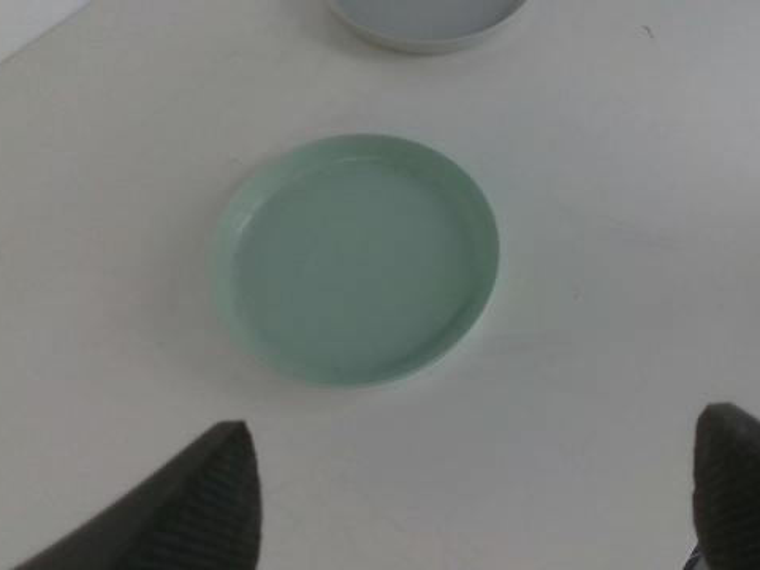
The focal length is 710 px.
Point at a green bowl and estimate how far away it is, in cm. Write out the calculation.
Pixel: (353, 255)
Edge pixels: (208, 260), (497, 260)
Span in pixels = 497 - 208 = 289 px
True span: about 19.3 cm
Depth = focal length * true span / span in pixels = 710 * 19.3 / 289 = 47.4 cm
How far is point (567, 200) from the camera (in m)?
0.52
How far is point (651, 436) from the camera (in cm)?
42.7
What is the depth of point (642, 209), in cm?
51.3
